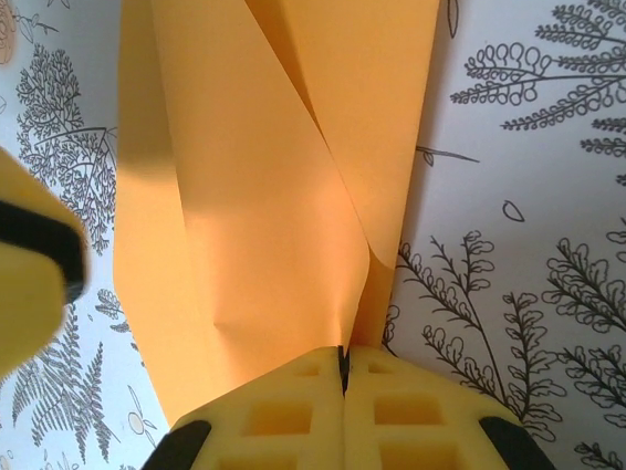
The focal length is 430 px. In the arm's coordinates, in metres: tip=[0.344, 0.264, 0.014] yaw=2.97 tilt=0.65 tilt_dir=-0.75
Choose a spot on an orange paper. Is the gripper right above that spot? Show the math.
Orange paper: at (294, 41)
Going straight down, the gripper lands at: (350, 363)
Gap right in the picture ~ -0.009 m
Gap up in the picture ~ 0.068 m
Picture right, in the arm's axes = (cos(yaw), sin(yaw)) = (cos(2.97), sin(2.97)) = (-0.985, 0.171)
Picture up, in the arm's axes = (-sin(yaw), cos(yaw)) = (-0.171, -0.985)
Move = gap right * picture right + gap up * picture up = -0.009 * (-0.985, 0.171) + 0.068 * (-0.171, -0.985) = (-0.003, -0.069) m
New position = tip + move = (0.344, 0.264) + (-0.003, -0.069) = (0.341, 0.195) m
Distance to move = sqrt((-0.003)**2 + (-0.069)**2) = 0.069 m
Lined up (within 0.02 m)? 0.069 >= 0.02, so no
